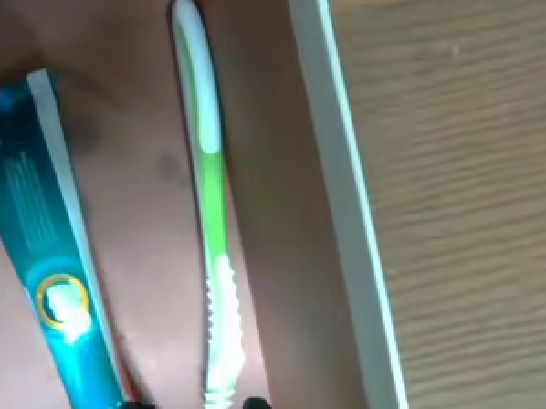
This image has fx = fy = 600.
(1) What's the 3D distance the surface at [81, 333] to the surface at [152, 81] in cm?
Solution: approx 8.1 cm
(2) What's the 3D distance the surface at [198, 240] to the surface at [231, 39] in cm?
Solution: approx 6.3 cm
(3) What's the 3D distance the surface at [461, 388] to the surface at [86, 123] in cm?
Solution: approx 15.6 cm
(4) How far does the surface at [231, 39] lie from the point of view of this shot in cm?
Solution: It's roughly 16.2 cm from the lens.
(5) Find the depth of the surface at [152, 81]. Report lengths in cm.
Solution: Around 18.5 cm.
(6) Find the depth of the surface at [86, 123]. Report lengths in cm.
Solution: 17.9 cm from the camera.
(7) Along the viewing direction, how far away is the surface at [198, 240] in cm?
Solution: The surface at [198, 240] sits about 18.8 cm away.
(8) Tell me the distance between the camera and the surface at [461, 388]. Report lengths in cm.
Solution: Estimated at 21.6 cm.
